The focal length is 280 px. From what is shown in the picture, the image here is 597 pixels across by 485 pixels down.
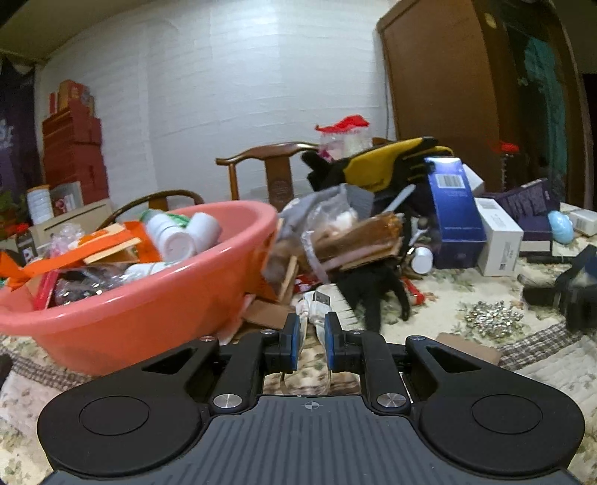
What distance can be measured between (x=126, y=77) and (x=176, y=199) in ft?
2.908

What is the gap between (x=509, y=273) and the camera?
290 millimetres

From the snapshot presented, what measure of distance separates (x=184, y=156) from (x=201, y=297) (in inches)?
57.20

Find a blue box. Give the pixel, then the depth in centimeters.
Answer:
[453, 209], 32.6 centimeters

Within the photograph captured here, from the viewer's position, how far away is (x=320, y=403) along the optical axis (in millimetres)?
60

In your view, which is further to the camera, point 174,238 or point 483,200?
point 483,200

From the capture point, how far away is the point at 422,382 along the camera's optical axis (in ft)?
0.245

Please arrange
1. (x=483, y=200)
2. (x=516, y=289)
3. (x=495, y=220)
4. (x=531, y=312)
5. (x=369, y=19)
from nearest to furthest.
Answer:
1. (x=531, y=312)
2. (x=516, y=289)
3. (x=495, y=220)
4. (x=483, y=200)
5. (x=369, y=19)

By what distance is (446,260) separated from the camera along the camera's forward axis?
33.0 centimetres

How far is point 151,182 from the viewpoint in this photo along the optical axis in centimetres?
140.8

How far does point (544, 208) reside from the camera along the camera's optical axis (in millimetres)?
377

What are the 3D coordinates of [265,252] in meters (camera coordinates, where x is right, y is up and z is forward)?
(-0.047, 0.000, 0.296)

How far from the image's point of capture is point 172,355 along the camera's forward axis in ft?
0.265

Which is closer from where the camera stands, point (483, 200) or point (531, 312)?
point (531, 312)

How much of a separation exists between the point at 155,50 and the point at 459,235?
1819 millimetres

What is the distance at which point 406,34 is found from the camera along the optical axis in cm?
111.6

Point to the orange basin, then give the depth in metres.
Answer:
[141,298], 0.140 metres

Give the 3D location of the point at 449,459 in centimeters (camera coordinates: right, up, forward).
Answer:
(2.8, -4.1, 3.8)

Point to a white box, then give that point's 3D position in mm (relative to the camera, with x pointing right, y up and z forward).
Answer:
(498, 235), at (221, 20, 274)

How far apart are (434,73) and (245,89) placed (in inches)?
38.75
